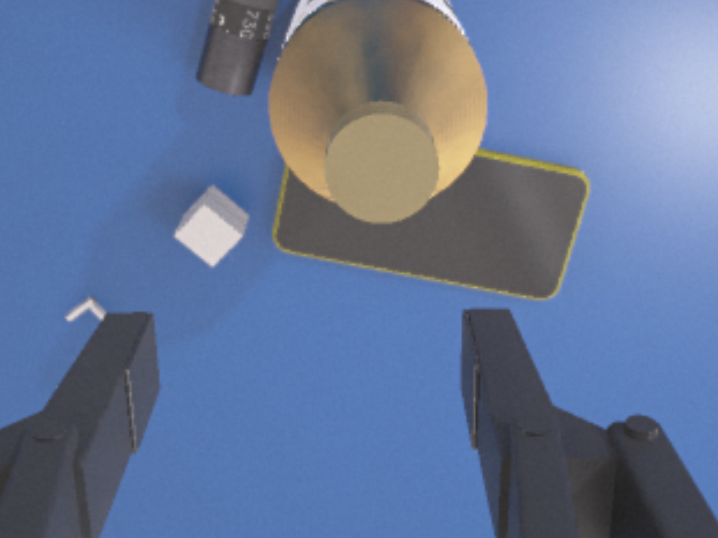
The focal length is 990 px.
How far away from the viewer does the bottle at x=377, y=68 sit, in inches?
Approximately 11.0 inches
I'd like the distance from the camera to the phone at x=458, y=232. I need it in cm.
Approximately 47.0 centimeters
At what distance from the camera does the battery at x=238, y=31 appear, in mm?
Approximately 413 millimeters
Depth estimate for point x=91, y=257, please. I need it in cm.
Approximately 48.5 centimeters
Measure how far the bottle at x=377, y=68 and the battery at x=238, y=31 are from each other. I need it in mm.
Approximately 151 millimeters
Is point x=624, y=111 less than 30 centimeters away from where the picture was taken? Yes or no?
No
